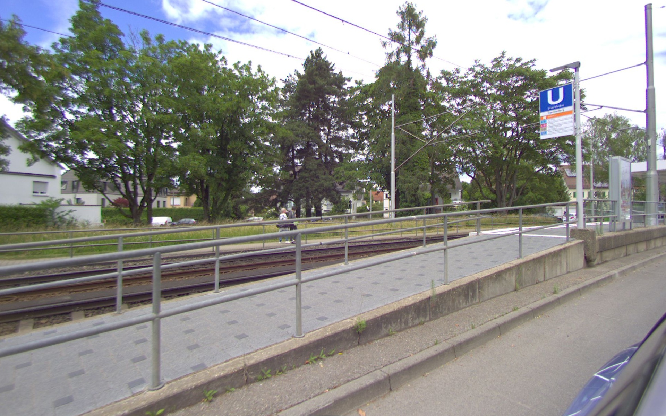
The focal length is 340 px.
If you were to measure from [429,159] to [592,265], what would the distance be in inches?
851

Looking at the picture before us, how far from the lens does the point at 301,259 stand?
36.6 ft

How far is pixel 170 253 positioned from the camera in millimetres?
11849

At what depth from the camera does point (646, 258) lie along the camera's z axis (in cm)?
913

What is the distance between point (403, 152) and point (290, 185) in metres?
11.8

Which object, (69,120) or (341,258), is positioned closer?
(341,258)

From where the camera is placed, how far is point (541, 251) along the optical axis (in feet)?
21.0

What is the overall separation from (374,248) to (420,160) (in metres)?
16.8

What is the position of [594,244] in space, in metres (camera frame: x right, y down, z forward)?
(5.95, 0.87, 7.72)

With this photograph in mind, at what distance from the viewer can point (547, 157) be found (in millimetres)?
33857

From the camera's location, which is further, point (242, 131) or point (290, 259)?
point (242, 131)

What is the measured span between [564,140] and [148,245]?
119 ft

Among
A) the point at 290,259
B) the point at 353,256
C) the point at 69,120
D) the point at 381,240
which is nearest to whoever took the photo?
the point at 290,259

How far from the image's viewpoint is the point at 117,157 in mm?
19952

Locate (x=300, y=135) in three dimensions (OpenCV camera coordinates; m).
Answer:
(-2.66, -6.17, 32.25)

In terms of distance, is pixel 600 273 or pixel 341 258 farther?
pixel 341 258

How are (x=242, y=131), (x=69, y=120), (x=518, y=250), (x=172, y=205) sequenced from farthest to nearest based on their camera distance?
1. (x=172, y=205)
2. (x=242, y=131)
3. (x=69, y=120)
4. (x=518, y=250)

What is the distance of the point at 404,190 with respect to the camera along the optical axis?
28.9 m

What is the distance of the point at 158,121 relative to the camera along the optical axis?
62.6 feet

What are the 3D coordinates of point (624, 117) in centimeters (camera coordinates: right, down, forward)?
(3678, -1039, 4283)

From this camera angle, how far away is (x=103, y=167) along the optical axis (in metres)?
21.6

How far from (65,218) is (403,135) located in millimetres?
33689

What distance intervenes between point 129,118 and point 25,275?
16.9 meters
